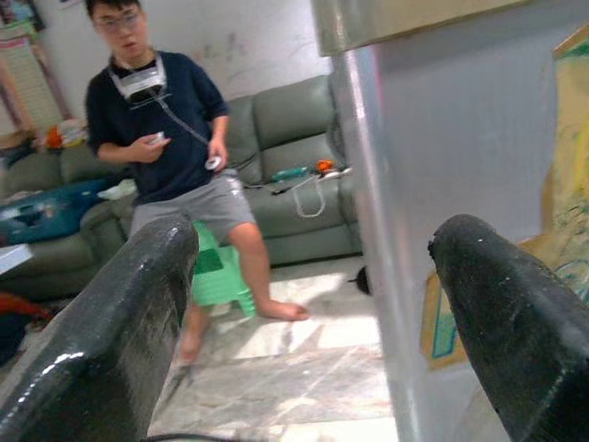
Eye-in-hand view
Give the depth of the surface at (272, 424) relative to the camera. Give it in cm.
about 99.7 cm
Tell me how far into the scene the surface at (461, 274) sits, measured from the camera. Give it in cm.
about 8.5 cm
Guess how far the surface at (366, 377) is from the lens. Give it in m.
about 1.047 m
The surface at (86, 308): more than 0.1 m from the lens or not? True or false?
false
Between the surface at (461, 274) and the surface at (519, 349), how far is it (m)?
about 0.023 m
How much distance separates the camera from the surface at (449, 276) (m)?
about 0.091 m
